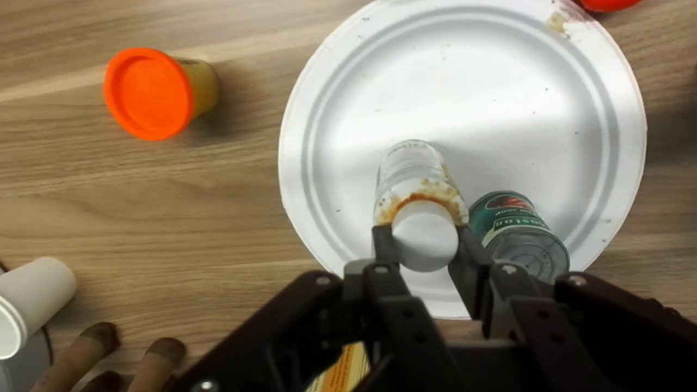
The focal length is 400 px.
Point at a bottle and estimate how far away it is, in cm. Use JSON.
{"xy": [409, 171], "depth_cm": 18.3}
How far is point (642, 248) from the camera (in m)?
0.266
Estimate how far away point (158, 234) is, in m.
0.324
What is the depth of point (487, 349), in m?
0.095
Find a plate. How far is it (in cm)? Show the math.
Location: (469, 98)
Endpoints: (279, 139), (646, 131)
Size in the image = sqrt((646 - 279)^2 + (139 - 131)^2) = 367 px
Physical size ≈ 21.2 cm
Depth = focal length * physical size / size in the image = 400 * 21.2 / 367 = 23.1 cm
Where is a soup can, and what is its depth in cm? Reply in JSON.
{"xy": [520, 233], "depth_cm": 20.6}
